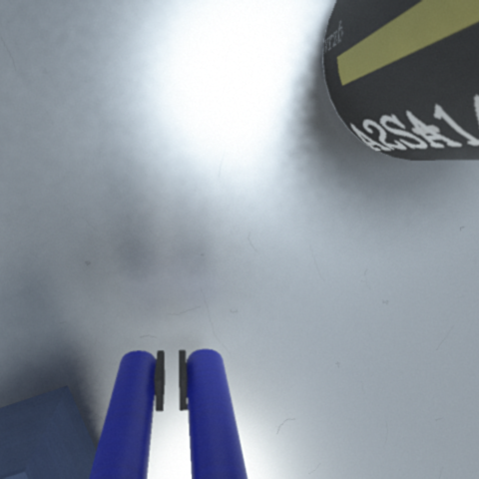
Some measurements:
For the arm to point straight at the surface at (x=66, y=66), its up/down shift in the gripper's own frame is 0.10 m up.
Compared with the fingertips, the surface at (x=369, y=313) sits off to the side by 0.08 m right.
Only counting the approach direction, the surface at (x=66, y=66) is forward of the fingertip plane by 0.03 m.
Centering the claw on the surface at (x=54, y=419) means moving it 0.04 m left and 0.02 m down.
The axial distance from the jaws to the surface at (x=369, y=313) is 0.03 m.
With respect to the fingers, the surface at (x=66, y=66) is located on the left.
